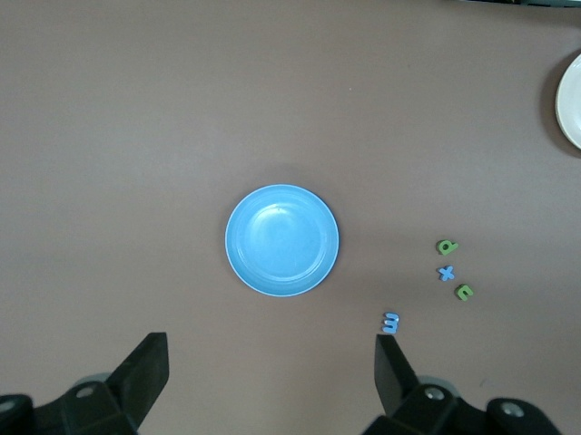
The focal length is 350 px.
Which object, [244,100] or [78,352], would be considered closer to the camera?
[244,100]

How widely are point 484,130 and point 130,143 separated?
2.094 feet

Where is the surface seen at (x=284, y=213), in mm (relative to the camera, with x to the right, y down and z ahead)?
(-16, -14, 636)

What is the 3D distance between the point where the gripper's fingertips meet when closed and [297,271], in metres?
0.479

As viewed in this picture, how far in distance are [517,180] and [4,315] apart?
0.988 metres

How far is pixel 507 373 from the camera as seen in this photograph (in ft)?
2.169

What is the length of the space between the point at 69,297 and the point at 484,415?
0.740 m

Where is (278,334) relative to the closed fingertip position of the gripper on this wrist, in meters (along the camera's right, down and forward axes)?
(-0.018, 0.151, 0.495)

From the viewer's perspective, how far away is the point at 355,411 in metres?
0.670

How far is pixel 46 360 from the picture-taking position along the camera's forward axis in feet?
2.193

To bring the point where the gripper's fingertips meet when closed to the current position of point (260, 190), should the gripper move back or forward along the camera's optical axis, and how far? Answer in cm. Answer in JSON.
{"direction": "forward", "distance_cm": 44.7}

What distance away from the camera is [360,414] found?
26.41 inches

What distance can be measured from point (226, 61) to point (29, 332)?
0.629m

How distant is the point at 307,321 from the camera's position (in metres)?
0.656

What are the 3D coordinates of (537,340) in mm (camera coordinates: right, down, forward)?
(459, 224, 655)

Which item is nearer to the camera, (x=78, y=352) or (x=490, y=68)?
(x=490, y=68)

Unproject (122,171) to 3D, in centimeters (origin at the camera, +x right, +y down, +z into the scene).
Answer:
(-31.2, -9.1, 63.9)

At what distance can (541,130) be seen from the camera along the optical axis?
2.050ft

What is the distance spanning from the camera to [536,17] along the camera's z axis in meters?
0.611

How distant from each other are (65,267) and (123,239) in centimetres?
12.5

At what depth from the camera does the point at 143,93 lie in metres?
0.627

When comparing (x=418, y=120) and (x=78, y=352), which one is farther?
(x=78, y=352)

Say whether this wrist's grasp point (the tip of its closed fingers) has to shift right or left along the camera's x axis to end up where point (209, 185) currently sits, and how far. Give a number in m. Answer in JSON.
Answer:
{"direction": "left", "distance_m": 0.142}

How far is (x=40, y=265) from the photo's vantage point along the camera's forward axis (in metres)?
0.654

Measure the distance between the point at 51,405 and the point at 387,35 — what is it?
2.234ft
